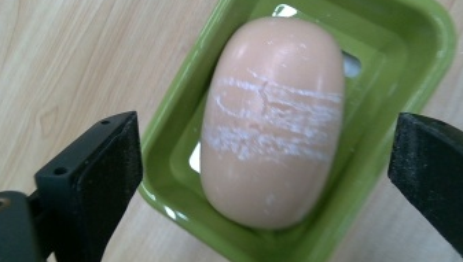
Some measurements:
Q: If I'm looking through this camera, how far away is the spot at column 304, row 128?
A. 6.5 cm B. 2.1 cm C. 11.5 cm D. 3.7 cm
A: C
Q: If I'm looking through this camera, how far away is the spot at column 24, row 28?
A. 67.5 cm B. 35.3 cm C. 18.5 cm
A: C
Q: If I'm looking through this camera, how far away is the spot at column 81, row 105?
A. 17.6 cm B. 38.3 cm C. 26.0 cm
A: A
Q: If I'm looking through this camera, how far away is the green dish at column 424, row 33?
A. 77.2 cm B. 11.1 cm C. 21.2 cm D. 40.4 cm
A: B
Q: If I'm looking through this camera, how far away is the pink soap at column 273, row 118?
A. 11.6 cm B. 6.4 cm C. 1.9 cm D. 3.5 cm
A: A
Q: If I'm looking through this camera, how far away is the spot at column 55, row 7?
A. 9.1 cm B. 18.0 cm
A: B
